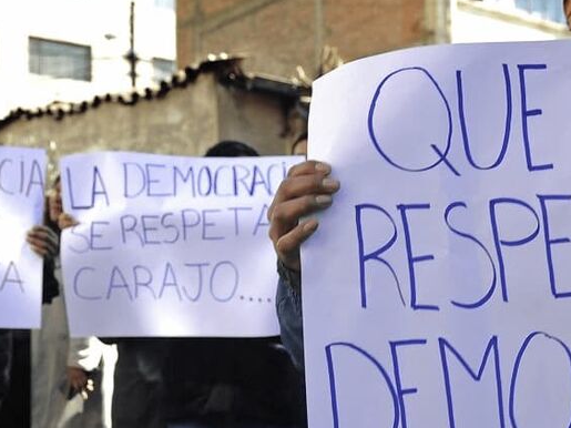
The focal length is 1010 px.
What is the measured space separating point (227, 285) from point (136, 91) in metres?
9.49

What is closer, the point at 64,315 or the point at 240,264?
the point at 240,264

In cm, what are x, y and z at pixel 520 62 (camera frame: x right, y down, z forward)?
(39, -25, 170)

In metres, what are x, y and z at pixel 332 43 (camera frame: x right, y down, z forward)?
(0.85, -3.04, 18.51)

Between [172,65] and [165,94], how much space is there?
29090 millimetres

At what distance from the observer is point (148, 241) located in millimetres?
4014

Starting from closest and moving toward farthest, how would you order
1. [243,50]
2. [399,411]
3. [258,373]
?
[399,411]
[258,373]
[243,50]

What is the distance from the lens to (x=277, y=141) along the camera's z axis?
12484mm

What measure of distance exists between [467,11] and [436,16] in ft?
1.90

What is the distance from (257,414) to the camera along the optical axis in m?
3.43

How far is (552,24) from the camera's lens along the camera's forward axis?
17809mm

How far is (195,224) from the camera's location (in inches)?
158

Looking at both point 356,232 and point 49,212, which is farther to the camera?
point 49,212

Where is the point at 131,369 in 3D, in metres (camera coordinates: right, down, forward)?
(-0.66, 0.67, 4.36)

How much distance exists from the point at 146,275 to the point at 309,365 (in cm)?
240

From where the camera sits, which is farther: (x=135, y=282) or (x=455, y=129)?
(x=135, y=282)

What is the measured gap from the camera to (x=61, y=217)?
13.3ft

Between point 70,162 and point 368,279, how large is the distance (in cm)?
265

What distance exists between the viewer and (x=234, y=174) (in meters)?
4.03

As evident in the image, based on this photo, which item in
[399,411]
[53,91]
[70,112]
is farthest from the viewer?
[53,91]

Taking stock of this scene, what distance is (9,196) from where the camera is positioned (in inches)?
154

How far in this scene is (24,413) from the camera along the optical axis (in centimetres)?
544

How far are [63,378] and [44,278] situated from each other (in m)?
1.24
